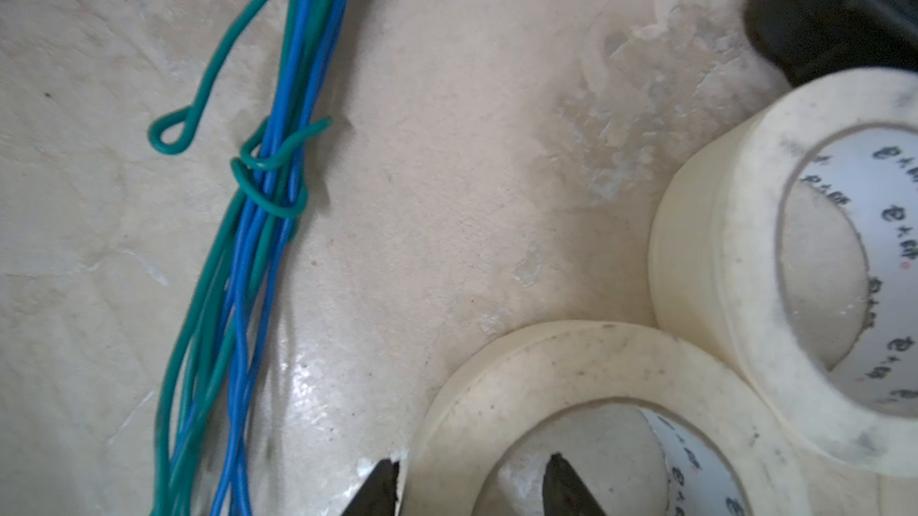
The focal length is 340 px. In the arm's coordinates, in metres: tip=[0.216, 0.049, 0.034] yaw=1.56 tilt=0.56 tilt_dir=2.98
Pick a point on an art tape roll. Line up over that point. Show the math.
Art tape roll: at (867, 134)
Where the gripper would land: (477, 479)
Gap right in the image ≈ 0.122 m
Gap up in the image ≈ 0.095 m
Image right, in the arm's axes = (cos(yaw), sin(yaw)) = (cos(1.56), sin(1.56)) = (0.011, 1.000)
Image up, in the arm's axes = (-sin(yaw), cos(yaw)) = (-1.000, 0.011)
Move = gap right × image right + gap up × image up = 0.122 × (0.011, 1.000) + 0.095 × (-1.000, 0.011) = (-0.094, 0.123) m
Goal = tip + move = (0.216, 0.049) + (-0.094, 0.123) = (0.122, 0.172) m
Distance to move = √((-0.094)² + 0.123²) = 0.155 m
Lined up to begin with (within 0.02 m)? 0.155 ≥ 0.02, so no
